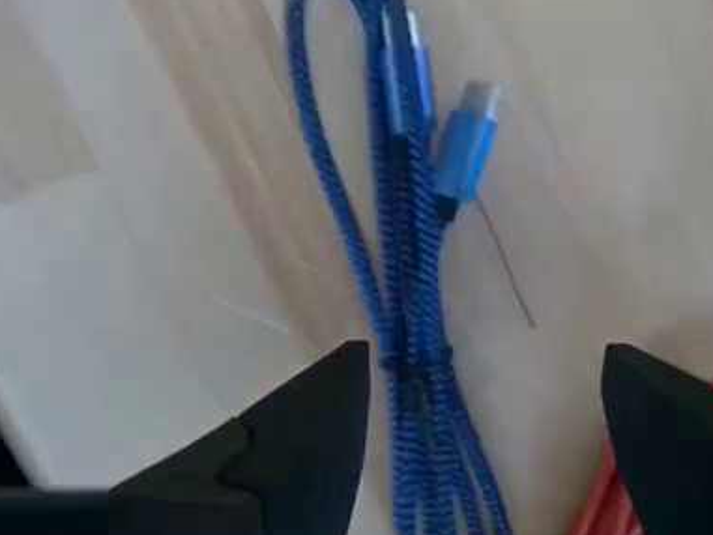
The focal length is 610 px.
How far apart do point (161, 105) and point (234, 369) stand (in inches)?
2.44

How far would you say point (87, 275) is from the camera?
147 millimetres

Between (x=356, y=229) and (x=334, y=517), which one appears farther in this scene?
(x=356, y=229)

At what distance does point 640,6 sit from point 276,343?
0.12 m

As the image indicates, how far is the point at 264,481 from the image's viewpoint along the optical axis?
0.201ft

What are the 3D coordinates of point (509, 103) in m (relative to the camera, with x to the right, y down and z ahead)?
(0.035, -0.037, 0.135)

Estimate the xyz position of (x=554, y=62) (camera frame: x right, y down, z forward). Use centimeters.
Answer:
(4.5, -4.7, 13.3)

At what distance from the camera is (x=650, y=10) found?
0.426ft

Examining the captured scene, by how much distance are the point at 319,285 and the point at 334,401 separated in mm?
65

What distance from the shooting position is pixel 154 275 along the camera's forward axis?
0.15 metres

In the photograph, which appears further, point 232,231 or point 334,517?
point 232,231

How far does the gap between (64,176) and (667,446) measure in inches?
5.21

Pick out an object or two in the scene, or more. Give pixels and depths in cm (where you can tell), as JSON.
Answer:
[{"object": "red cable", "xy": [625, 530]}, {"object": "blue braided USB cable", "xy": [408, 287]}, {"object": "light-blue plug", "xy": [463, 133], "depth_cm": 12.6}]

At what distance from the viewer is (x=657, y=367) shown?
0.289 feet

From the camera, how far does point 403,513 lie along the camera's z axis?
14.6cm

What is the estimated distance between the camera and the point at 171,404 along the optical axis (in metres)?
0.15

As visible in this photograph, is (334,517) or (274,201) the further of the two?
(274,201)

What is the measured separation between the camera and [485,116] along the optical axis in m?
0.13
